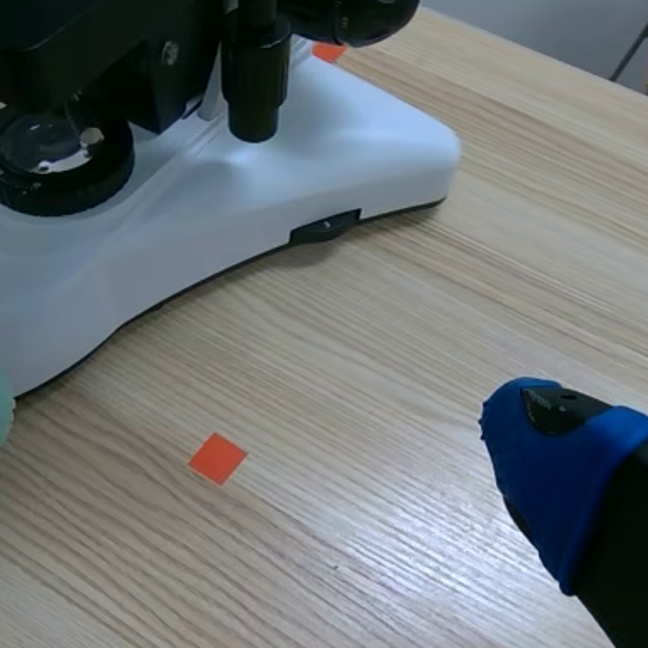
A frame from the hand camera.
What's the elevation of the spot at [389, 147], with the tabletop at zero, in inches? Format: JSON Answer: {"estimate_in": 1.8}
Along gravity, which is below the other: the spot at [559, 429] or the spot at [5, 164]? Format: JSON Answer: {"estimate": "spot at [5, 164]"}
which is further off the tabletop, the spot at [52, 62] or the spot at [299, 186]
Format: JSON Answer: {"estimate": "spot at [52, 62]"}
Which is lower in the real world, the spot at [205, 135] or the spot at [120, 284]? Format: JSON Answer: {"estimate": "spot at [120, 284]"}
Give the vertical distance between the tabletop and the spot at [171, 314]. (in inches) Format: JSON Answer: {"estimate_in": 0.0}
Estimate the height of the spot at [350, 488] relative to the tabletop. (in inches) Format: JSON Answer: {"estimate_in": 0.0}
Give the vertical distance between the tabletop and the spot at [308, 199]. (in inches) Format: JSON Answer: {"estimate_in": 1.6}
